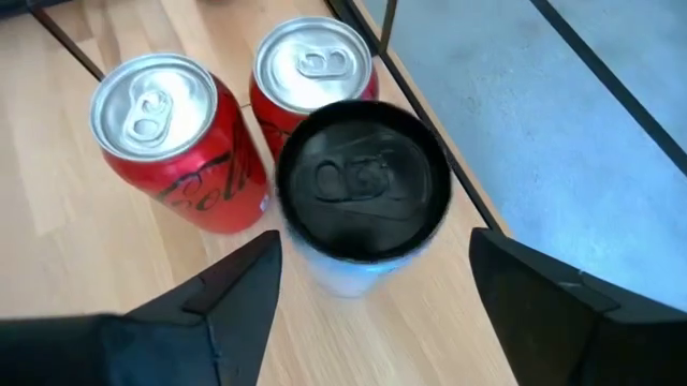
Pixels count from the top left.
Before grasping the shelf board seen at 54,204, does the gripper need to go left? yes
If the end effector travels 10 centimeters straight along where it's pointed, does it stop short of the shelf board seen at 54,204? yes
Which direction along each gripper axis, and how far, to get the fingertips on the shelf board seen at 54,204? left 26.2 centimeters / down 6.0 centimeters / forward 18.1 centimeters
